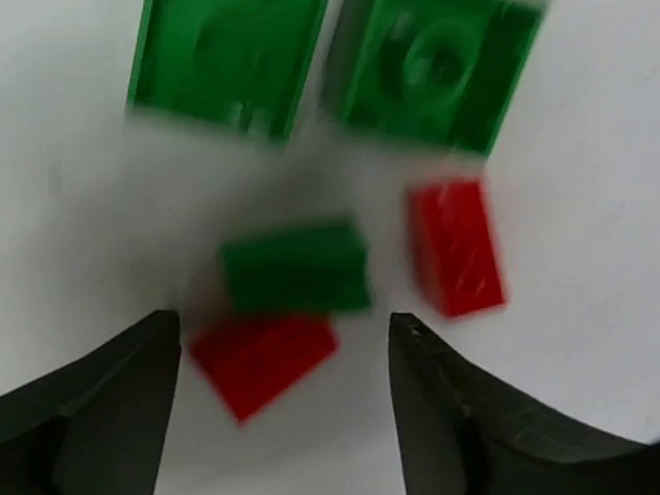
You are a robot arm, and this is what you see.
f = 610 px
Is it more than 230 millimetres from the camera to the point at column 640, row 234? Yes or no?
no
Now find how far the point at column 228, row 31 is from the point at column 129, row 419. Answer in a sentence.
That's roughly 73 millimetres.
Compute the depth of the point at column 14, row 374 in camera coordinates. Tell me briefly.
146 millimetres.
How far away from the viewer does the point at column 581, row 389 sit? Answer in a sentence.
It's 189 millimetres away.
farther from camera: the point at column 243, row 332 than the point at column 129, row 419? Yes or no?
yes
distance from the point at column 640, row 234 to the point at column 626, row 137? Answer in a sentence.
The distance is about 29 millimetres.
Let me know the depth of the point at column 626, row 137. Tell me briefly.
Close to 153 millimetres.
